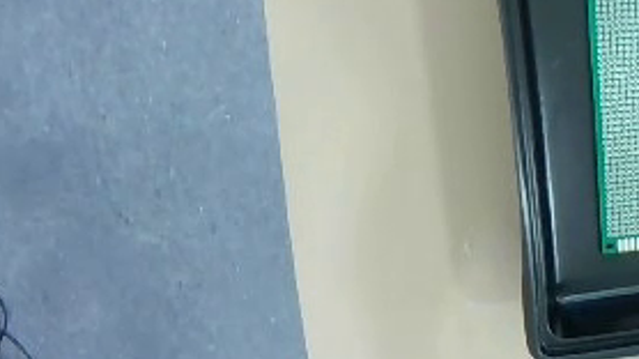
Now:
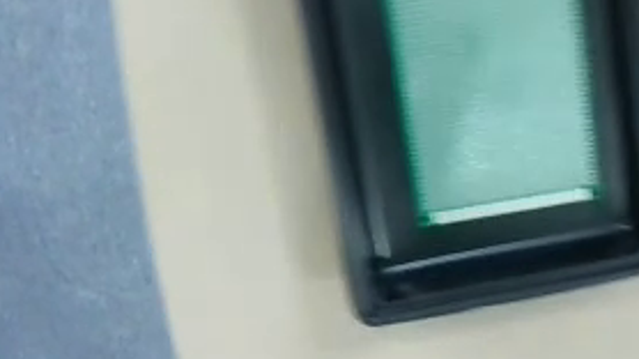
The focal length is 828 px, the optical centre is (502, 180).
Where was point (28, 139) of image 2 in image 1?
[94, 77]
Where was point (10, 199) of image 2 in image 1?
[71, 137]
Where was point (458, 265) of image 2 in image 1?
[634, 297]
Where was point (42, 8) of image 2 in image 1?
out of view
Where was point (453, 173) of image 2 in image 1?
out of view
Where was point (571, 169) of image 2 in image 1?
out of view
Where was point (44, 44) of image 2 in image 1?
out of view
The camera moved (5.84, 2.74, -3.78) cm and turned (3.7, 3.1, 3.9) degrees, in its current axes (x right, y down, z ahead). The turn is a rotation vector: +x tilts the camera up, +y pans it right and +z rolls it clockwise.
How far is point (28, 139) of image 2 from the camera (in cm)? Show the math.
Match in image 1: (94, 77)
Lens distortion: too large to triangulate
Depth by eye ≈ 118.3 cm
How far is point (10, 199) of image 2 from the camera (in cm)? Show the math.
Match in image 1: (71, 137)
Lens distortion: too large to triangulate
Depth by eye ≈ 120.5 cm
